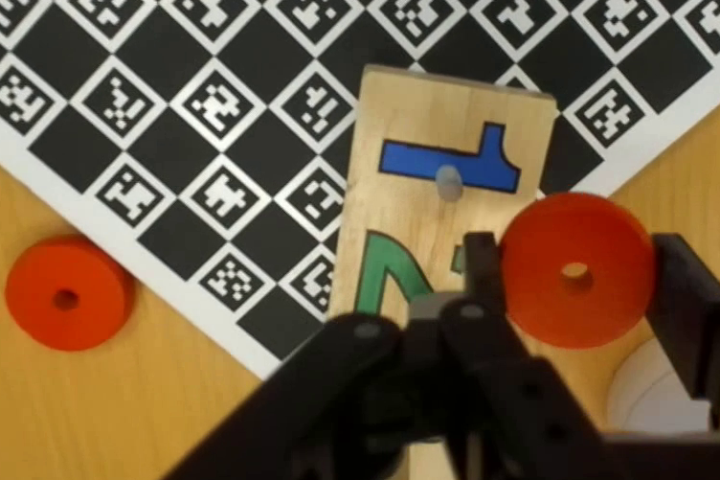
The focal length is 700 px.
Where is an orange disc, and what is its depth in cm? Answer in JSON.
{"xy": [557, 291], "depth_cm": 16.0}
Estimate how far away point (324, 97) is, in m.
0.200
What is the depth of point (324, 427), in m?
0.096
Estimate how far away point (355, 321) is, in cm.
11.8
